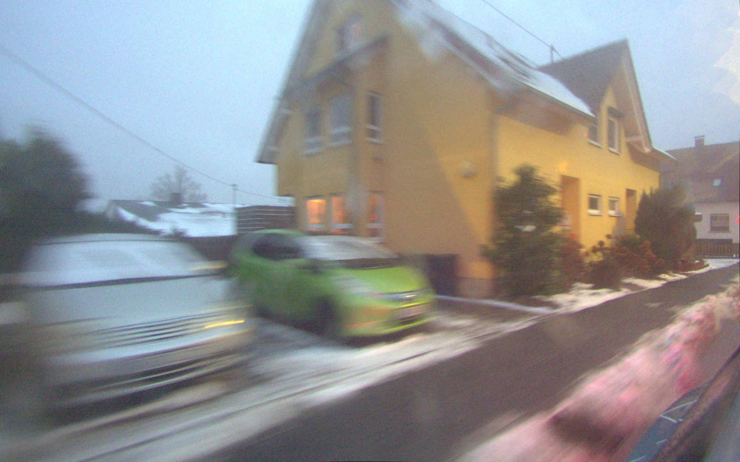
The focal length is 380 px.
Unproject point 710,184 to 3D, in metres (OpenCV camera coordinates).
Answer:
(27.74, -3.25, 30.74)

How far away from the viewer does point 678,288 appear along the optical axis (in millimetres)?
9649

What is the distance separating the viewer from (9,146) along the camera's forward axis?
898 centimetres

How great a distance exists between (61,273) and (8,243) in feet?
18.0

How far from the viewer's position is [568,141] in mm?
11102

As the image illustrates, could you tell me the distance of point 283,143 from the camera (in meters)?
15.6

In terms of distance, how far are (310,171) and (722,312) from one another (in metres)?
10.4

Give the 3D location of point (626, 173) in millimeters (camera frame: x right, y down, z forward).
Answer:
(9846, -1937, 14408)

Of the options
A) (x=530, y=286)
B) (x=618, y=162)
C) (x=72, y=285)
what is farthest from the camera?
(x=618, y=162)

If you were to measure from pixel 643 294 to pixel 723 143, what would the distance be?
114ft

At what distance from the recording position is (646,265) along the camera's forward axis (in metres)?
10.7

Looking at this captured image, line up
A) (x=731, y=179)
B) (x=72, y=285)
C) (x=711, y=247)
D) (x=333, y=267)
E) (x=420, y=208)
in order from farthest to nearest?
(x=731, y=179) > (x=711, y=247) > (x=420, y=208) > (x=333, y=267) > (x=72, y=285)

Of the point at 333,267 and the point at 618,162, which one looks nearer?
the point at 333,267

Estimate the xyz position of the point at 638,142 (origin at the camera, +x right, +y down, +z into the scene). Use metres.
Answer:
(10.55, -3.14, 14.78)

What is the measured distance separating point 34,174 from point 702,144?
4455cm

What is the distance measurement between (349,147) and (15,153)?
27.3ft

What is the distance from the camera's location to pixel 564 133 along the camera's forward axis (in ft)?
35.8

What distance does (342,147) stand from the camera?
11.1m

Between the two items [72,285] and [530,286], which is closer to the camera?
[72,285]

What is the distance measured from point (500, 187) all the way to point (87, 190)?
412 inches

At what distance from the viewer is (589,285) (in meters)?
9.72

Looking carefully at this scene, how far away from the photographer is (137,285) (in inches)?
144

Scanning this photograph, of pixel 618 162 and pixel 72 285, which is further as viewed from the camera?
pixel 618 162
